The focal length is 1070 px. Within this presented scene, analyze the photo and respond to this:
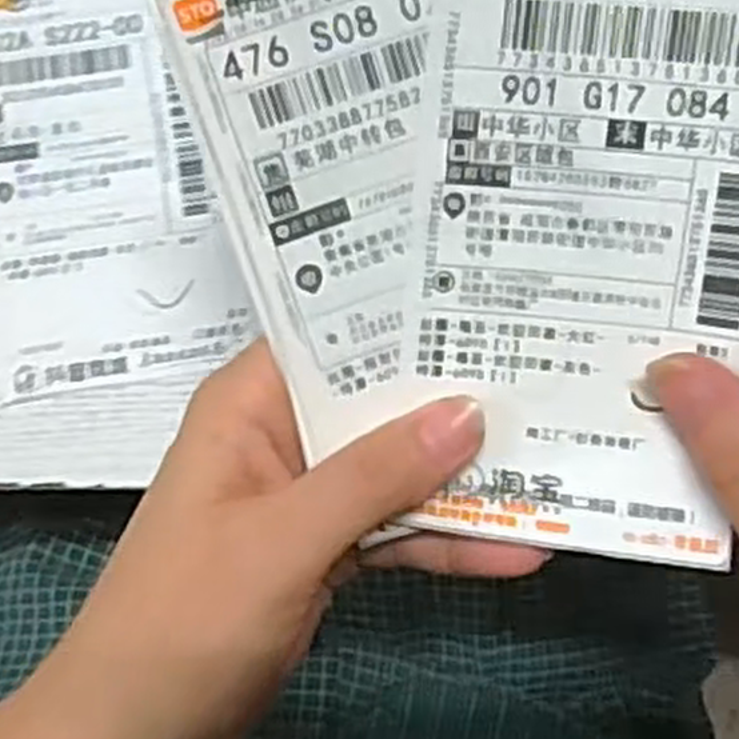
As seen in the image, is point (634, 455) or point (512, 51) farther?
point (634, 455)

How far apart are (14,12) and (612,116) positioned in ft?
0.676

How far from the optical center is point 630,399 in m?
0.239

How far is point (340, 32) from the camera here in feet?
0.690

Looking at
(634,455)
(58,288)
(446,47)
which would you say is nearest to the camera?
(446,47)

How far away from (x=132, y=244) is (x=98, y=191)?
0.020 metres

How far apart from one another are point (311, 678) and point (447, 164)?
0.781 ft

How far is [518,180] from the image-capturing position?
22.5 centimetres

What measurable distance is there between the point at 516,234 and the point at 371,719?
228 mm

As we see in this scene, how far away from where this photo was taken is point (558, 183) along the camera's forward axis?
225 mm

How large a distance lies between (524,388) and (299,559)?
6.2 cm

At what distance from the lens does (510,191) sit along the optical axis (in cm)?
22.5

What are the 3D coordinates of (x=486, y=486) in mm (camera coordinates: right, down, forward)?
(26, 26, 246)

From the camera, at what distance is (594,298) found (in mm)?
233

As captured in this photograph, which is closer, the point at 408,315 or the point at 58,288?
the point at 408,315

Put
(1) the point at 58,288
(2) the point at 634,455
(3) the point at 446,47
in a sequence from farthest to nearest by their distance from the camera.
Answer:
(1) the point at 58,288, (2) the point at 634,455, (3) the point at 446,47

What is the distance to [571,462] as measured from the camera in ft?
0.800

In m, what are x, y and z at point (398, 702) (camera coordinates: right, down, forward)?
(0.010, 0.119, 0.400)

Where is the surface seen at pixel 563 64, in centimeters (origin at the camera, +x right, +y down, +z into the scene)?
(4.0, -6.3, 21.6)

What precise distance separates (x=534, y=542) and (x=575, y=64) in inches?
4.16

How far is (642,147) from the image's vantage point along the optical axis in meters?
0.221

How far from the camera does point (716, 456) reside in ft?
0.749

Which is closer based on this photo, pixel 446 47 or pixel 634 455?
pixel 446 47
